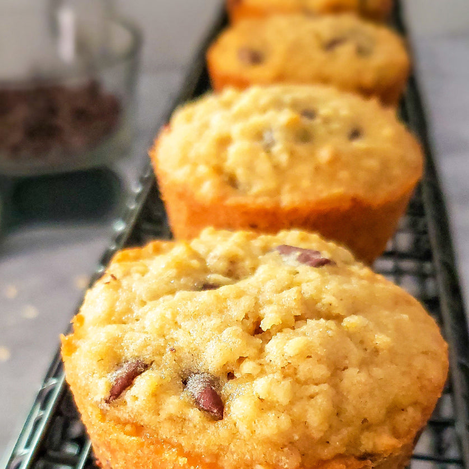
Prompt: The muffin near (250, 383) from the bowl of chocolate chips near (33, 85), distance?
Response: That's roughly 7.5 inches.

